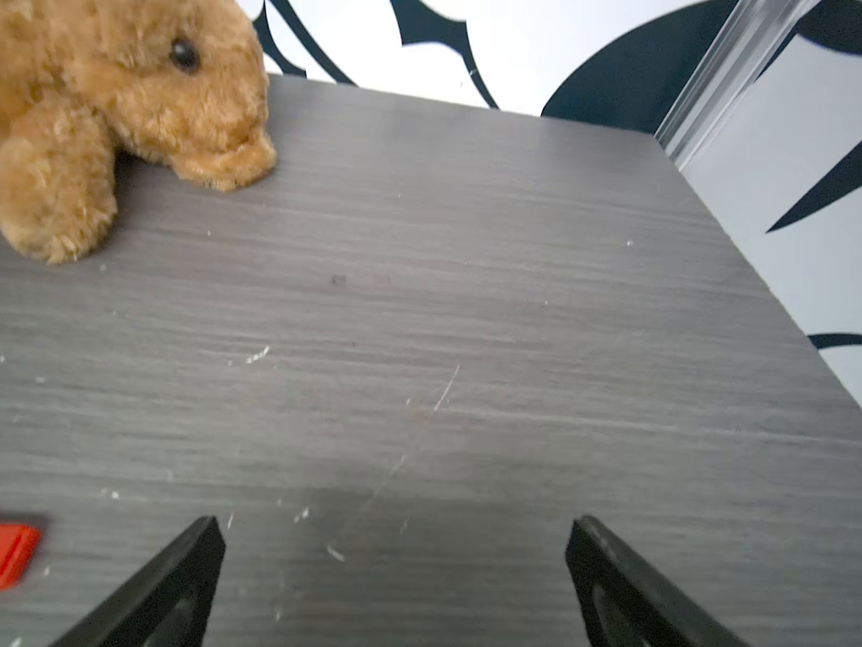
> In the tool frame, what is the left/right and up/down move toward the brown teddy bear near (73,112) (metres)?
In the gripper frame, pointing the fingers straight at the brown teddy bear near (73,112) calls for a shift of 0.178 m left and 0.097 m up.
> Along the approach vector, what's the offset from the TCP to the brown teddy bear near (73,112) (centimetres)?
The brown teddy bear near (73,112) is 15.6 cm ahead.
